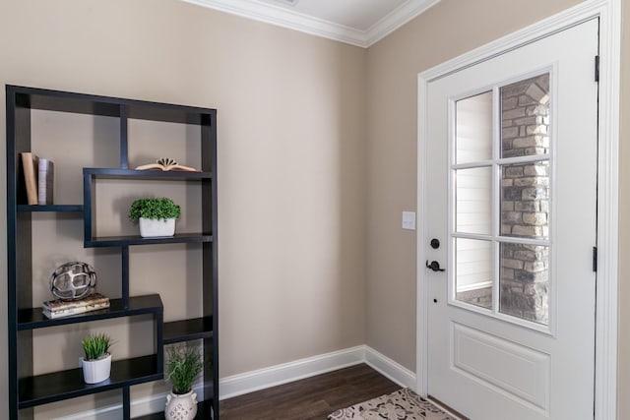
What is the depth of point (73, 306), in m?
1.753
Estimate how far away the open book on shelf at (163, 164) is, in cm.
192.6
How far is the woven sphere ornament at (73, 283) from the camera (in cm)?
179.7
